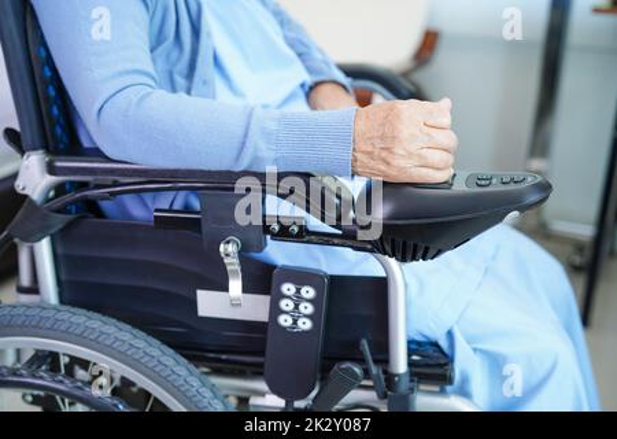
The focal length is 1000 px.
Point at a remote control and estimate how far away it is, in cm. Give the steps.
Pixel: (295, 332)
Opposite edges: (288, 399), (300, 269)
Span in pixels = √((300 − 288)² + (399 − 269)²) = 131 px
Real span ≈ 14.3 cm
Distance = focal length × real span ÷ span in pixels = 1000 × 14.3 ÷ 131 = 109.2 cm
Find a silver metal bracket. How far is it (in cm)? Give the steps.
Pixel: (233, 268)
Opposite edges: (229, 238), (237, 305)
Span in pixels = √((237 − 229)² + (305 − 238)²) = 67 px
Real span ≈ 7.2 cm
Distance = focal length × real span ÷ span in pixels = 1000 × 7.2 ÷ 67 = 107.5 cm
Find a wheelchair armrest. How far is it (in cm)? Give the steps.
Pixel: (178, 180)
Opposite edges: (22, 169), (351, 196)
Span in pixels = √((351 − 22)² + (196 − 169)²) = 330 px
Real span ≈ 34.5 cm
Distance = focal length × real span ÷ span in pixels = 1000 × 34.5 ÷ 330 = 104.5 cm
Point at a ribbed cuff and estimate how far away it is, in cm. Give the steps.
Pixel: (316, 141)
Opposite edges: (276, 144), (353, 139)
Span in pixels = √((353 − 276)² + (144 − 139)²) = 77 px
Real span ≈ 7.8 cm
Distance = focal length × real span ÷ span in pixels = 1000 × 7.8 ÷ 77 = 101.3 cm
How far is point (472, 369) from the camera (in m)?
1.147
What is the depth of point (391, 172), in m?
1.002
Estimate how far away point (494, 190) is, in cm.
97.9
